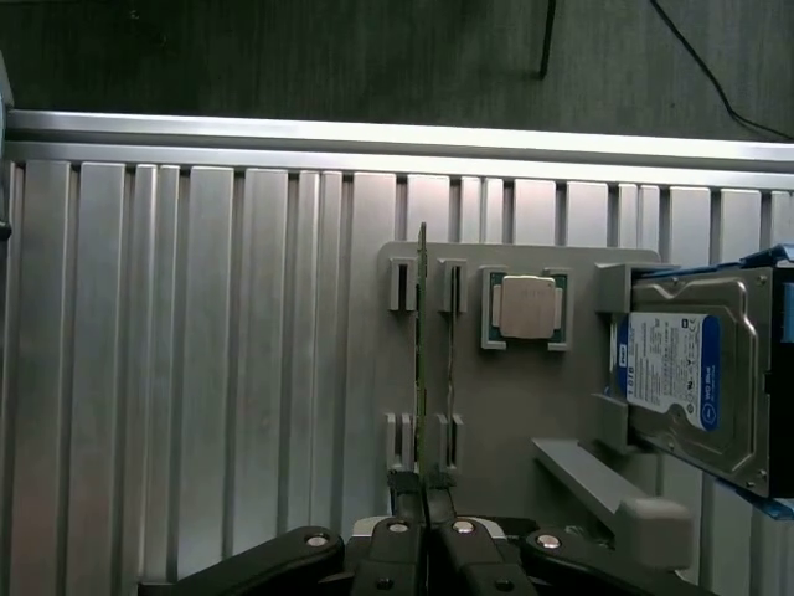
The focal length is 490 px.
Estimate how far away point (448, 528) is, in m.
0.11
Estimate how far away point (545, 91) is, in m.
1.23
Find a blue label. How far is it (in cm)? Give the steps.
Pixel: (710, 340)
Endpoints: (709, 430), (711, 316)
Apparent span = √((711 − 709)² + (430 − 316)²) = 114 px
Actual span ≈ 5.7 cm
Depth = focal length × actual span / apparent span = 490 × 5.7 / 114 = 24.5 cm
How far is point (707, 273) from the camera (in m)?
0.25
